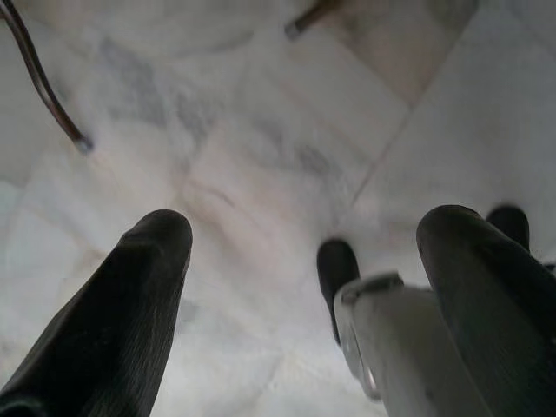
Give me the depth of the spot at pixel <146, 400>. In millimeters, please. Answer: I'd say 70 millimeters.
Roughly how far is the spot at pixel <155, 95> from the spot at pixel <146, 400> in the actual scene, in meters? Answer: ~0.619 meters
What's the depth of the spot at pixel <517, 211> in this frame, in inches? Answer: 22.4 inches, roughly.
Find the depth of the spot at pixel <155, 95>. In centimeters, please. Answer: 61.0 centimeters, roughly.
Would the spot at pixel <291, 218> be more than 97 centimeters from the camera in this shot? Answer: Nope.
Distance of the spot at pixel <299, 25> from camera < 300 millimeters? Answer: Nope.
